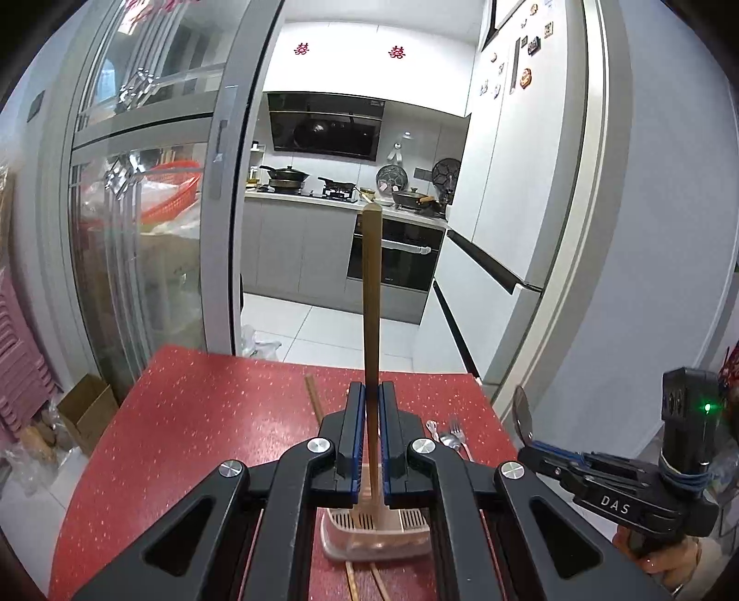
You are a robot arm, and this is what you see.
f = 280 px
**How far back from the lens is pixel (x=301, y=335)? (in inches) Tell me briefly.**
Pixel (x=301, y=335) sits 68.3in from the camera.

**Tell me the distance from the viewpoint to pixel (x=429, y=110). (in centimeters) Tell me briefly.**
The distance from the camera to pixel (x=429, y=110) is 185.5cm.

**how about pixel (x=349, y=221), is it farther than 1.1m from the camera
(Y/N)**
Y

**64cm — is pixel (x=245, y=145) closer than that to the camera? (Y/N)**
Y

